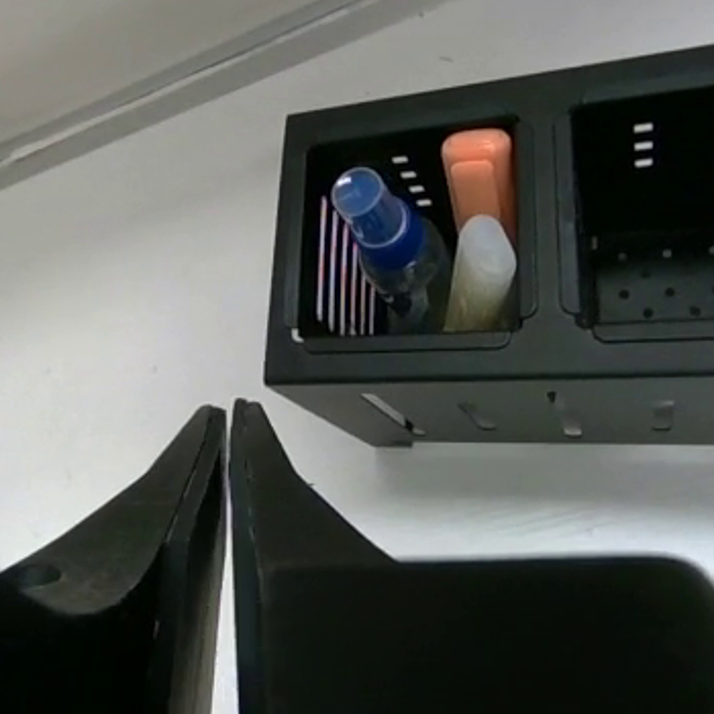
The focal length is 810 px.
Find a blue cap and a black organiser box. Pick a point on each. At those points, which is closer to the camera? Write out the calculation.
Blue cap: at (388, 231), depth ≈ 26.1 cm
Black organiser box: at (706, 296), depth ≈ 32.0 cm
Compare the depths: 26.1 < 32.0
Closer to the camera: blue cap
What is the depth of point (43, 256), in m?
0.519
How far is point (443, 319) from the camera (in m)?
0.305
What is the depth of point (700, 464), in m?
0.327
